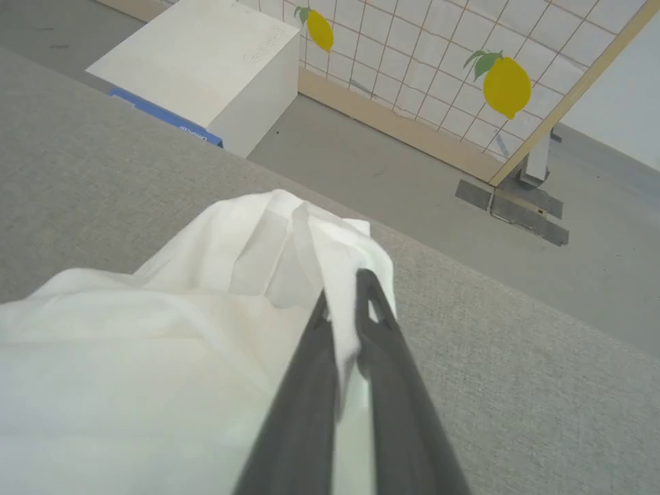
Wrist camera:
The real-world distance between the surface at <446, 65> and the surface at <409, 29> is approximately 8.4 cm.
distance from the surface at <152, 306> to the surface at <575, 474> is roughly 21.8 cm
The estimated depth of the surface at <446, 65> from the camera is 55.3 cm.
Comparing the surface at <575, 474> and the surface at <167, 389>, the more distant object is the surface at <575, 474>.
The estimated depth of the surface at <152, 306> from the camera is 14.0 cm.
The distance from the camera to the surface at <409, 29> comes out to 53.5 cm.
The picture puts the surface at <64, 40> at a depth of 73.4 cm.
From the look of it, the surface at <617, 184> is 76.4 cm from the camera.
